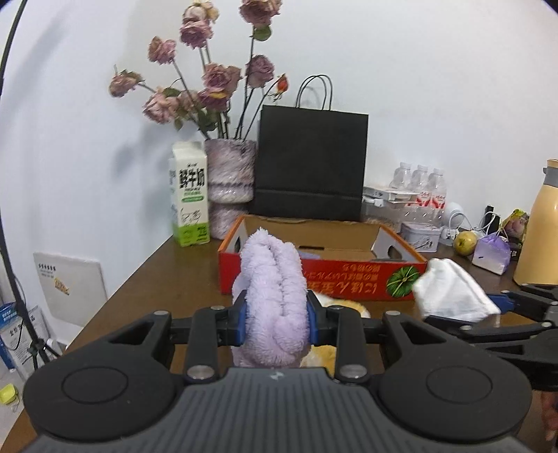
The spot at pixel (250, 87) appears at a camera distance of 19 in.
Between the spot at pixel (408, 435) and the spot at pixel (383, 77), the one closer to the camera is the spot at pixel (408, 435).
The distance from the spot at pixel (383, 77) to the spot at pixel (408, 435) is 31 in.
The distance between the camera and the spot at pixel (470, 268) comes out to 20 in.
